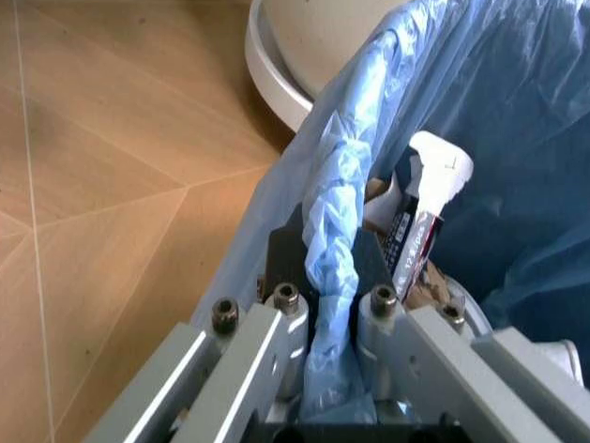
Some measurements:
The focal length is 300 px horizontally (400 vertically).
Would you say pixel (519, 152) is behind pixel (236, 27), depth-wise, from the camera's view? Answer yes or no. no
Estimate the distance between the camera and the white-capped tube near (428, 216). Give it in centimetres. Close to 19.2 centimeters.
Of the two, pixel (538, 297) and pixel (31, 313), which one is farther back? The farther one is pixel (31, 313).
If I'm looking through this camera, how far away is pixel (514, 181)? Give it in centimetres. It's 20.3 centimeters away.
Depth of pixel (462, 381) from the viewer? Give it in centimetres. Its depth is about 6.2 centimeters.
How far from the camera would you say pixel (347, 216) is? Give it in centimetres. It's roughly 10.6 centimeters from the lens.
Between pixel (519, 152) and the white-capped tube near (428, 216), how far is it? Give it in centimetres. Around 6.5 centimeters, point to point.
